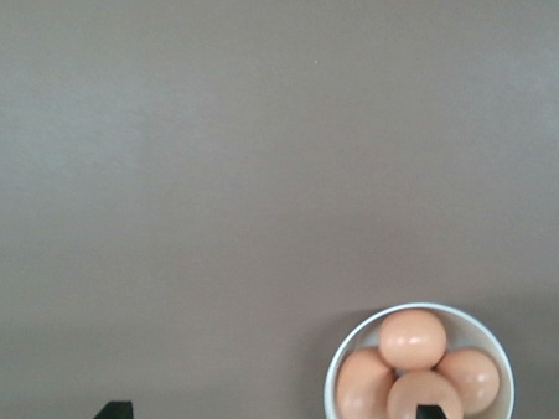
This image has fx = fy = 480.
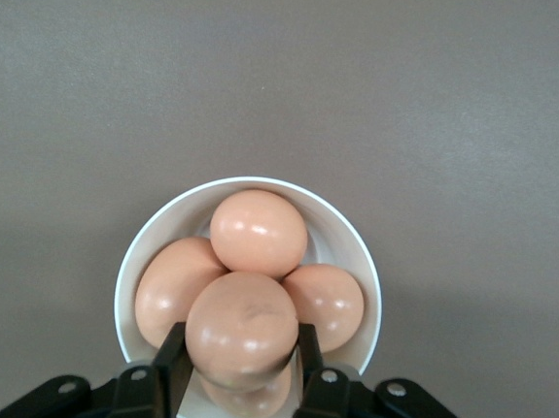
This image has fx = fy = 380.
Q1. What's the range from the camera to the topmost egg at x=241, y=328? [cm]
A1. approx. 13.2 centimetres

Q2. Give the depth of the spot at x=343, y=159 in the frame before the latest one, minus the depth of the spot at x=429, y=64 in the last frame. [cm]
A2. 12.8 centimetres

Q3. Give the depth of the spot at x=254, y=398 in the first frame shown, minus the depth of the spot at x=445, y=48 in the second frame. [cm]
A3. 13.2 centimetres

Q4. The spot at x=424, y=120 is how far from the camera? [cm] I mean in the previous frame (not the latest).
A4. approx. 33.3 centimetres

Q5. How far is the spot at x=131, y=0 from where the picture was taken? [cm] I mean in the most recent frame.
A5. approx. 20.0 centimetres

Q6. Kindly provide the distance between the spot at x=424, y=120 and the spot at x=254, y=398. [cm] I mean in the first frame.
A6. approx. 23.2 centimetres

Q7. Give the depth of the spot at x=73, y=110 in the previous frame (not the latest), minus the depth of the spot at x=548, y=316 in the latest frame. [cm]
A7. 13.3 centimetres

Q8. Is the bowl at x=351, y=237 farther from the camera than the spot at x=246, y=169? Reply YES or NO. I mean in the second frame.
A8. NO

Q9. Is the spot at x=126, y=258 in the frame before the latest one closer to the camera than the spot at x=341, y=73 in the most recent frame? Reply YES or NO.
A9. NO

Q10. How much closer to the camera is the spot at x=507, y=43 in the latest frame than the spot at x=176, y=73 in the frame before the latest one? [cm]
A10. 13.6 centimetres

